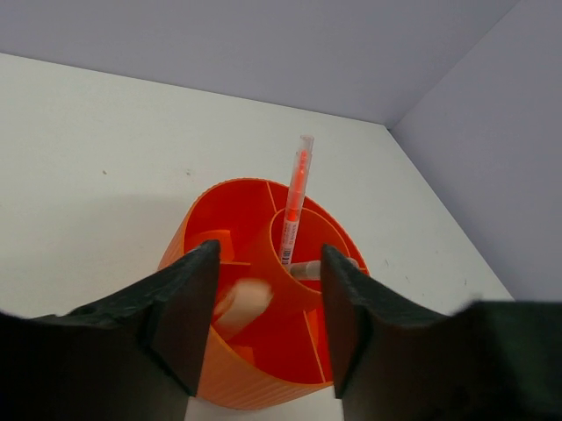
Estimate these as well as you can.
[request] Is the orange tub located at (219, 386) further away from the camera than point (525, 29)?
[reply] No
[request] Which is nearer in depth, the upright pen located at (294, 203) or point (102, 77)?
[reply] upright pen located at (294, 203)
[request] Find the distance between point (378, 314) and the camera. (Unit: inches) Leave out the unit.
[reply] 2.9
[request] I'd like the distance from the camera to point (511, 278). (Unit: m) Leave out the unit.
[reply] 0.635
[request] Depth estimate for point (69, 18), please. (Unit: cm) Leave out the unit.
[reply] 32.3
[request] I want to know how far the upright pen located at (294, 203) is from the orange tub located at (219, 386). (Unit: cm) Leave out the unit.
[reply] 11.3
